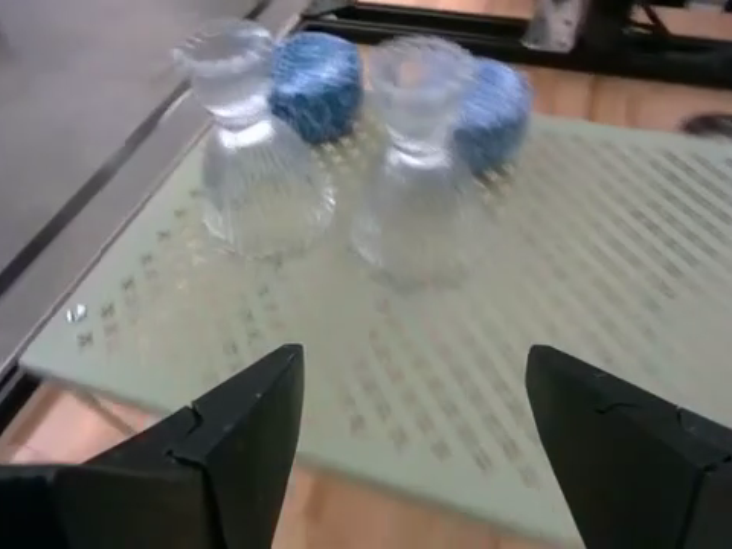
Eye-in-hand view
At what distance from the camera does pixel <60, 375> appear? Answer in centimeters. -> Approx. 21.0 cm
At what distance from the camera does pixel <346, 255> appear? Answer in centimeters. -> Approx. 24.1 cm
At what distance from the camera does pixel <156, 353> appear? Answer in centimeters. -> Approx. 21.3 cm
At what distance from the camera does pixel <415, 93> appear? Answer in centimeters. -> Approx. 16.7 cm
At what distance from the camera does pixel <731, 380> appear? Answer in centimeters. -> Approx. 18.9 cm
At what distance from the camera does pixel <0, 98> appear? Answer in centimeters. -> Approx. 221.6 cm
